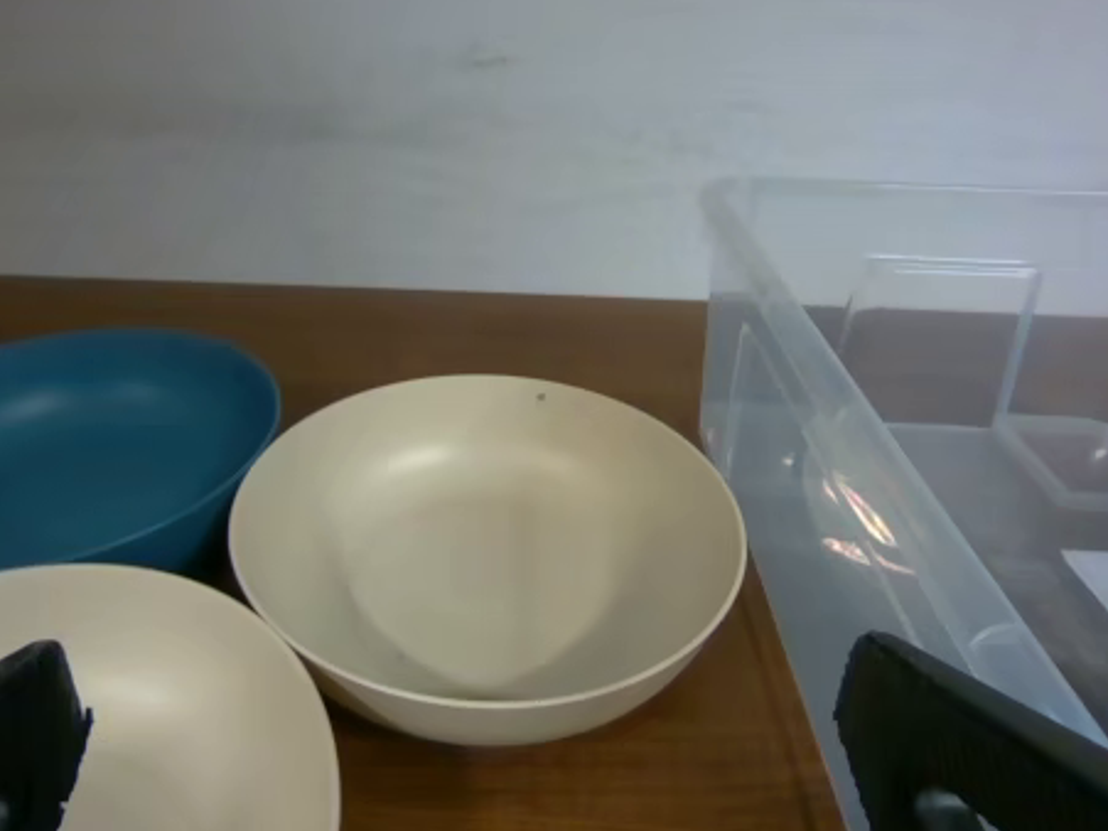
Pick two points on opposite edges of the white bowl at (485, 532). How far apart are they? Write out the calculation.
True size ≈ 18.4 cm
Opposite edges: (234, 560), (745, 560)
Size in pixels = 745 - 234 = 511 px
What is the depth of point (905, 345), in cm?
39.6
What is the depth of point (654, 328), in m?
0.574
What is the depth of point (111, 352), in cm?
45.2
